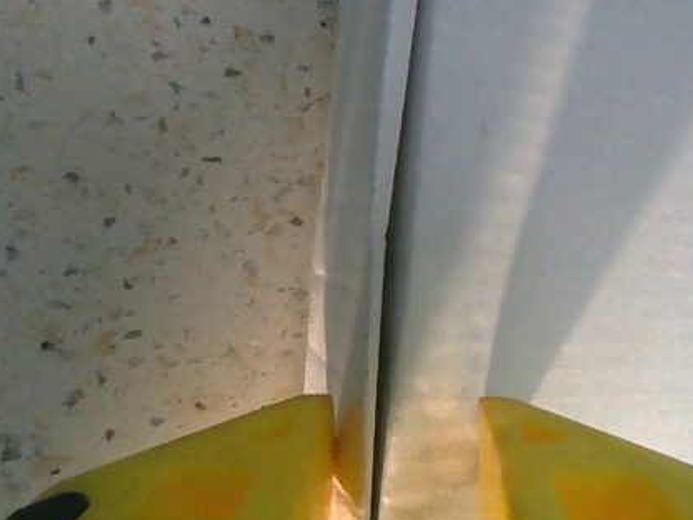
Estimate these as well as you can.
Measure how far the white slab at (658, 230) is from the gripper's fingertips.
About 2.2 inches

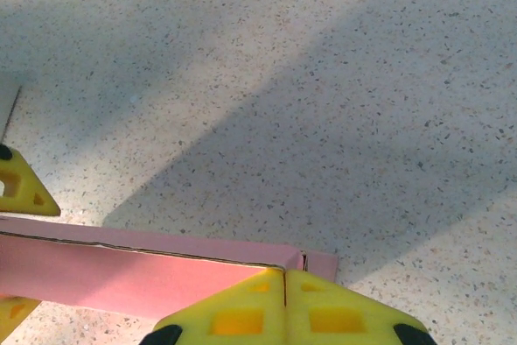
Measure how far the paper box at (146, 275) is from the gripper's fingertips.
About 2.0 inches

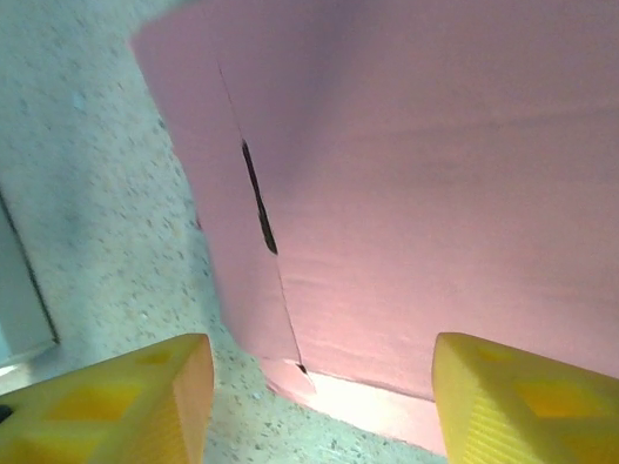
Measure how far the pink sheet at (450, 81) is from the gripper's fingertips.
About 3.1 inches

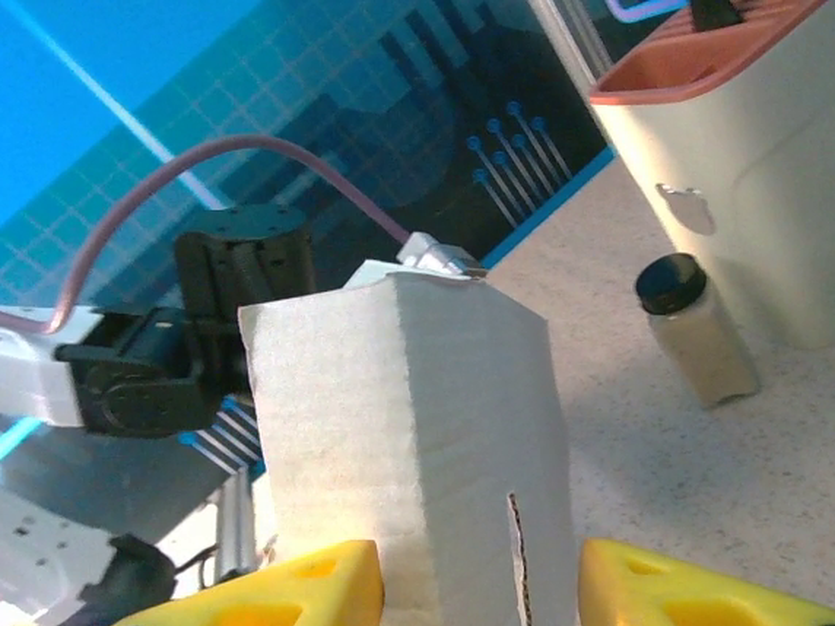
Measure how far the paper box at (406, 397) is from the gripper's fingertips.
About 1.2 inches

